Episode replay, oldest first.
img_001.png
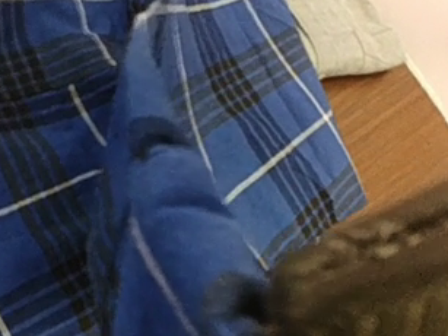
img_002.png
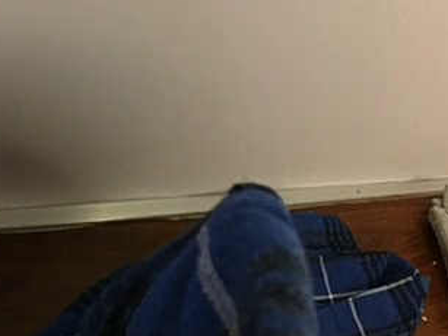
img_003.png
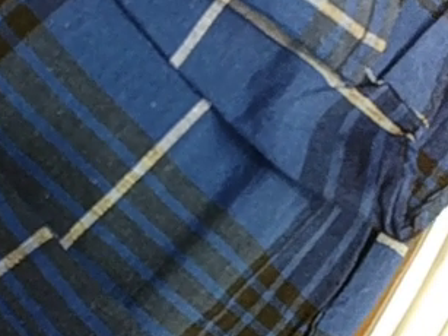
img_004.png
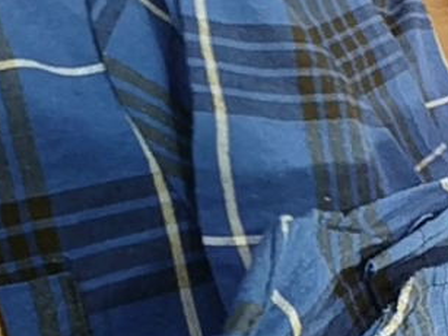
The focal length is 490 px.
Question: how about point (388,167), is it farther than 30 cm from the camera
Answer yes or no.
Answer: No

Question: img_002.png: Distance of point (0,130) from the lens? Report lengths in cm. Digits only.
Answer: 36.0

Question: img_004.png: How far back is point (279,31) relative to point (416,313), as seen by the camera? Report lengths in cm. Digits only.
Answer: 2.5

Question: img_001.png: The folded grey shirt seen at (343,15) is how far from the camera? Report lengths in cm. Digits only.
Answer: 44.2

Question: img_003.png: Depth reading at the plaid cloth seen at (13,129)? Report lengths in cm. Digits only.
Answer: 10.8

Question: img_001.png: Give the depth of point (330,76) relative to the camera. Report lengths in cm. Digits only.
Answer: 43.3

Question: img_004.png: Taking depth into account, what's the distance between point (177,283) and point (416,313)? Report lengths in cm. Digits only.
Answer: 8.6

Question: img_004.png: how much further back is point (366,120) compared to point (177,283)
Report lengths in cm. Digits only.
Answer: 5.3

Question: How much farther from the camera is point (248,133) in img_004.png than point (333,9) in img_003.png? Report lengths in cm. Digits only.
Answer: 5.5

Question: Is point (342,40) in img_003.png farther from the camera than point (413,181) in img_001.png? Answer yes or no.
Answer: No

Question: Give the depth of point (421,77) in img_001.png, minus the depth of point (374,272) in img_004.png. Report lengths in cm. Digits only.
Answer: 38.6

